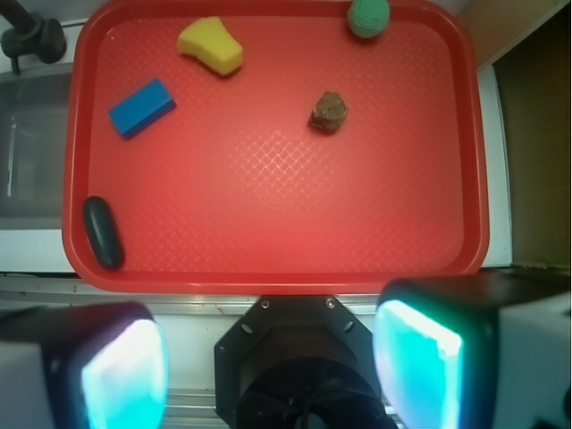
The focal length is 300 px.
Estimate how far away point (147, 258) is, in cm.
27.9
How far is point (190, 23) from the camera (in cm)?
29.3
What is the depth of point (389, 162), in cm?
28.8
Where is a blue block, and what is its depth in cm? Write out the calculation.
Pixel: (152, 102)
Edges: (115, 127), (166, 92)
Span in pixels = sqrt((166 - 115)**2 + (127 - 92)**2) = 62 px
Physical span ~ 5.9 cm
Depth = focal length * physical span / span in pixels = 300 * 5.9 / 62 = 28.5 cm
